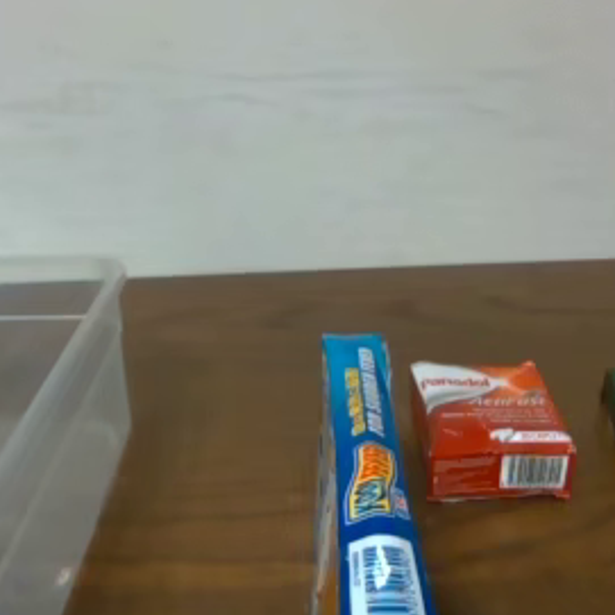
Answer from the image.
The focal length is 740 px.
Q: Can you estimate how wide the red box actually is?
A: approximately 7.0 centimetres
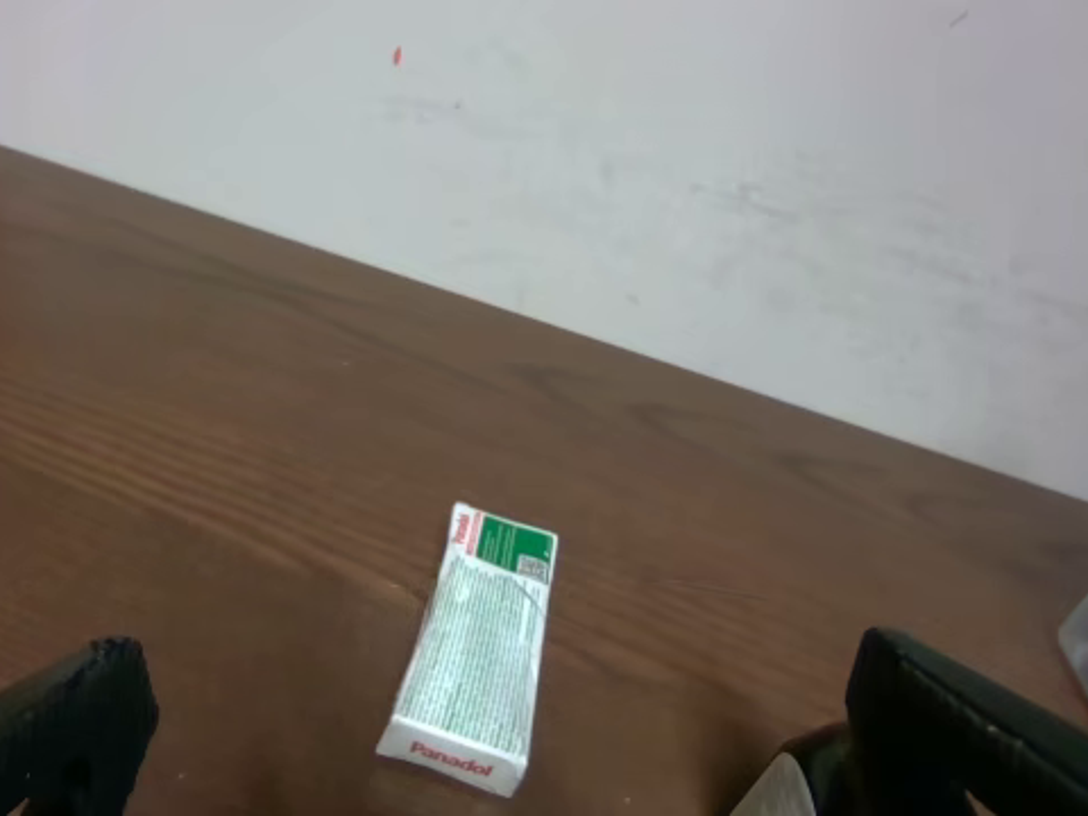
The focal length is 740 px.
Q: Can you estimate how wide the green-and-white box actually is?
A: approximately 4.6 centimetres
